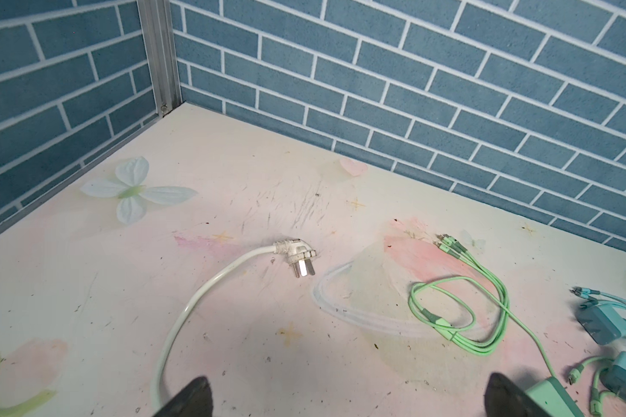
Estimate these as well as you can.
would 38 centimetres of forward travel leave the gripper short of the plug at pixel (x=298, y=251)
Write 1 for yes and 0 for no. 0
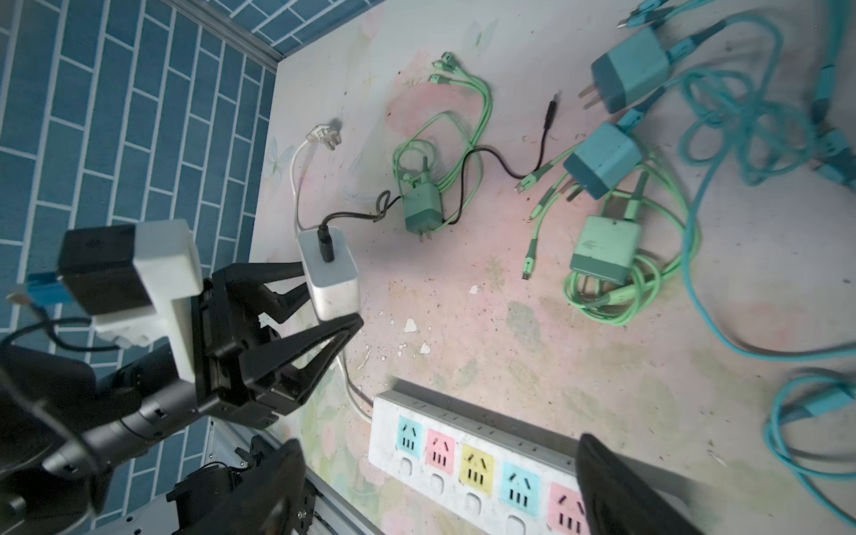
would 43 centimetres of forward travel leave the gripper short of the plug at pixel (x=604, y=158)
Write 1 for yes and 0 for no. 0
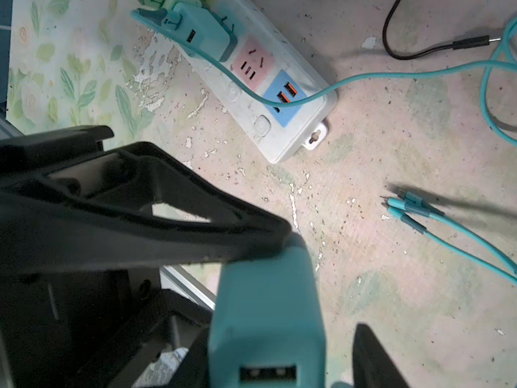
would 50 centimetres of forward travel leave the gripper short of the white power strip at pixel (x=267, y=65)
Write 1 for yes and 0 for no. 0
